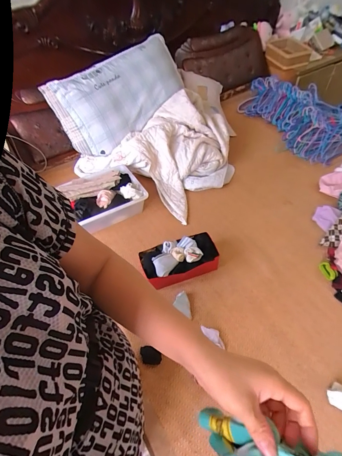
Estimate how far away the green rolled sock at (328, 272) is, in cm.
98.7
